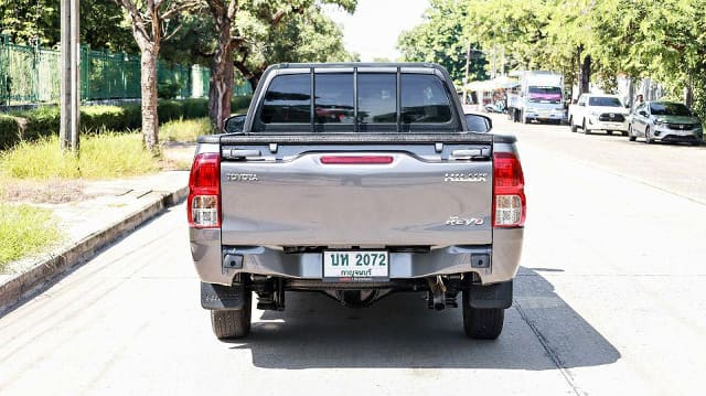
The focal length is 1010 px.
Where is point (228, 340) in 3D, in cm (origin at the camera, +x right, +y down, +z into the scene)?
(-86, 98, 696)

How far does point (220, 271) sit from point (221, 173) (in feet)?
2.00

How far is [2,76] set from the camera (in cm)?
2312

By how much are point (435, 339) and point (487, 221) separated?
1346 millimetres

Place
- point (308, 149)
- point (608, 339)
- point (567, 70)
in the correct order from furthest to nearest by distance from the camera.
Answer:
point (567, 70), point (608, 339), point (308, 149)

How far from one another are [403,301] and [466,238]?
2480mm

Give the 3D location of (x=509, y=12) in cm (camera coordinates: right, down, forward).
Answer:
(848, -1007, 5484)

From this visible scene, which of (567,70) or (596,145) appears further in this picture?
(567,70)

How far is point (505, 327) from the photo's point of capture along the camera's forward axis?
7387 mm

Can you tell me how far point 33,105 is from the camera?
24.8 m

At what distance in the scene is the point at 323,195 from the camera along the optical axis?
19.6 ft

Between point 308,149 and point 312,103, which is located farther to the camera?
point 312,103

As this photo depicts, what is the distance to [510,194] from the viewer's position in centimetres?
603

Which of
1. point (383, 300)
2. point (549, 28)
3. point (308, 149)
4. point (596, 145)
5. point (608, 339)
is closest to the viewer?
point (308, 149)

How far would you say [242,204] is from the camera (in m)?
5.98

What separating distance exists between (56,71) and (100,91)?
4130mm

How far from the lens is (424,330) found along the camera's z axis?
289 inches

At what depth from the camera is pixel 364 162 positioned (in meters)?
5.97

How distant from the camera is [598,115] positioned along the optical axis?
141 ft

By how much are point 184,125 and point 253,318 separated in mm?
24519

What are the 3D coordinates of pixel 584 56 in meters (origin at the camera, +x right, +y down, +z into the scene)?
(11.34, -6.93, 49.50)

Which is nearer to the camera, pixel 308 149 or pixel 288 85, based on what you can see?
pixel 308 149

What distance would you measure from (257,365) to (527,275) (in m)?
3.99
